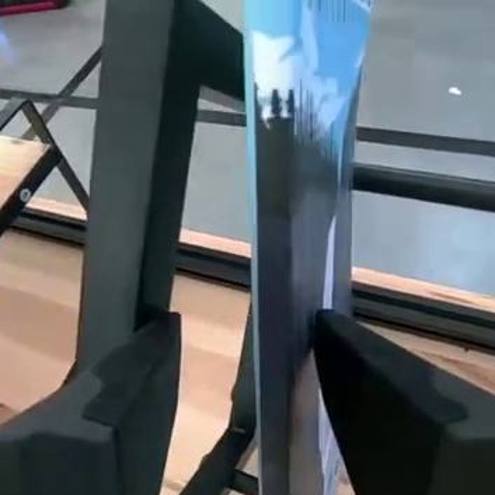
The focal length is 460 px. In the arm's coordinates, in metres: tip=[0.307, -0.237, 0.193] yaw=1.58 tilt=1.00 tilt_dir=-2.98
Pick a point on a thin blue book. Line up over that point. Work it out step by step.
Thin blue book: pixel (304, 211)
Where the gripper would land: (311, 478)
Gap right in the image ≈ 0.015 m
Gap up in the image ≈ 0.010 m
Image right, in the arm's axes = (cos(yaw), sin(yaw)) = (cos(1.58), sin(1.58)) = (-0.009, 1.000)
Image up, in the arm's axes = (-sin(yaw), cos(yaw)) = (-1.000, -0.009)
Move = gap right * image right + gap up * image up = 0.015 * (-0.009, 1.000) + 0.010 * (-1.000, -0.009) = (-0.010, 0.015) m
Goal = tip + move = (0.307, -0.237) + (-0.010, 0.015) = (0.297, -0.222) m
Distance to move = sqrt((-0.010)^2 + 0.015^2) = 0.018 m
Lined up before moving (within 0.02 m)? 0.018 < 0.02, so yes
